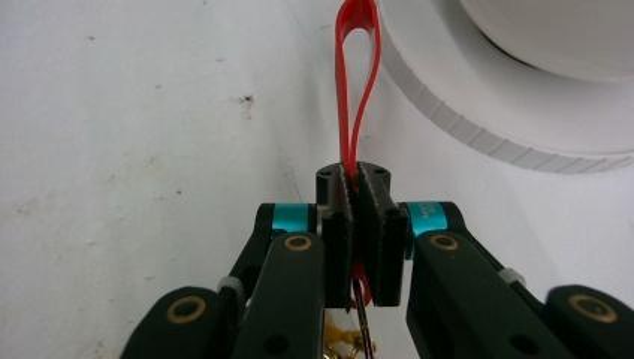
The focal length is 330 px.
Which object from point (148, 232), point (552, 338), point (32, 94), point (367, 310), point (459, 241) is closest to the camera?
point (552, 338)

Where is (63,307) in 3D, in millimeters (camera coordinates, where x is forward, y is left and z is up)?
(119, 93, -47)

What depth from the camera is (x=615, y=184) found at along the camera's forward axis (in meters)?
0.14

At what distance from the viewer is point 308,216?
0.09 m

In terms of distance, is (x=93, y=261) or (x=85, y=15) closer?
(x=93, y=261)

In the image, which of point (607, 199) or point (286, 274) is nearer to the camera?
point (286, 274)

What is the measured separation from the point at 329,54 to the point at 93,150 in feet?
0.38

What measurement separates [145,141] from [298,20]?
95 mm

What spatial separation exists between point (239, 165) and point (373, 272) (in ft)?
0.26

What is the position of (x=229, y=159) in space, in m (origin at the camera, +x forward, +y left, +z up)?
(0.140, 0.037, 0.008)

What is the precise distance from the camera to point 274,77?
0.15m

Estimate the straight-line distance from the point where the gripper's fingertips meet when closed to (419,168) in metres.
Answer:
0.05

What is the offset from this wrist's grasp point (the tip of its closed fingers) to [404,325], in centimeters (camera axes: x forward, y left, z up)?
(0.6, -2.3, -4.7)

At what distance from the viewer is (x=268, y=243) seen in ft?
0.27

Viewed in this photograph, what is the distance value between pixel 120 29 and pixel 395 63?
0.453 ft

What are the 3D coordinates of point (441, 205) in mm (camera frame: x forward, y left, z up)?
(85, -33, -7)

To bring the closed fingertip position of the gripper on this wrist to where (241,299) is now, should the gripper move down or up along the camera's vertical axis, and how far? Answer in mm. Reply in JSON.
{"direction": "down", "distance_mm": 18}

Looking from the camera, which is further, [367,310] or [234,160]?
[234,160]

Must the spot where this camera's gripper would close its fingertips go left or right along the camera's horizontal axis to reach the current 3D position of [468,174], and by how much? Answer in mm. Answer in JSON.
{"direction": "right", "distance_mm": 57}

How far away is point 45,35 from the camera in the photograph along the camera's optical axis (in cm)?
16.1

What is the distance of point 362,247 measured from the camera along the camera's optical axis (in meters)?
0.09

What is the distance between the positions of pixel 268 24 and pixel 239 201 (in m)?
0.09

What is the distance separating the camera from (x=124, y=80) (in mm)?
153

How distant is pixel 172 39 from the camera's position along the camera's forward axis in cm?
16.1

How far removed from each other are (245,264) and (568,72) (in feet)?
0.43

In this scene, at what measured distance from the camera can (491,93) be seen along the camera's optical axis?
137 mm

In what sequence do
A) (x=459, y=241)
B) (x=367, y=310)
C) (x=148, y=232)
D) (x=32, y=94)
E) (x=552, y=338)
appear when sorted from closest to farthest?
(x=552, y=338) → (x=459, y=241) → (x=367, y=310) → (x=148, y=232) → (x=32, y=94)
